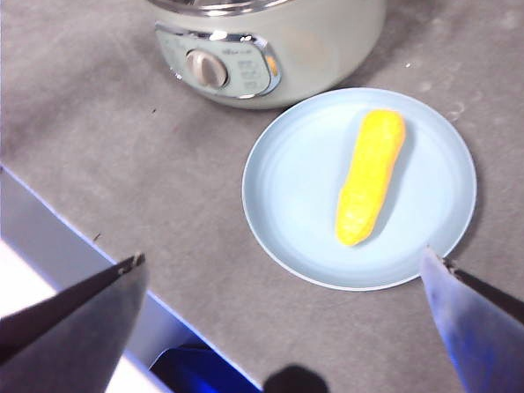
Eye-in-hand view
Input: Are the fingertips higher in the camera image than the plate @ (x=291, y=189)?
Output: No.
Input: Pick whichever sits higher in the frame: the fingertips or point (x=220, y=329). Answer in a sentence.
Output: The fingertips are higher in the frame.
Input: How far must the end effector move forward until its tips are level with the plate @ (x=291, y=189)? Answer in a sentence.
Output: It's 23 cm.
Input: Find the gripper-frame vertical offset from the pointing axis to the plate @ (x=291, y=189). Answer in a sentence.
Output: Move the gripper 6 cm down.
